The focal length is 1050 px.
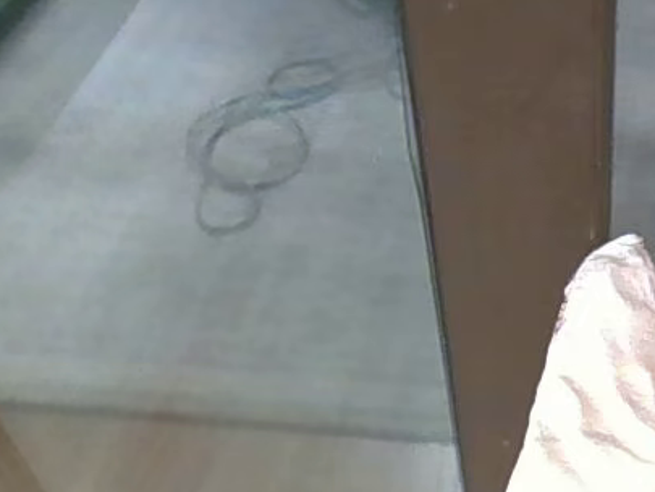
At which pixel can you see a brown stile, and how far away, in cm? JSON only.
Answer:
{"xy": [502, 57], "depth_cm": 40.4}

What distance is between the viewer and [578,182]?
0.44m

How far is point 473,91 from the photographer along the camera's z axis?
0.42m

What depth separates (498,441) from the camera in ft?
1.86

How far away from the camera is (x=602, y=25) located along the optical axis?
0.39 m
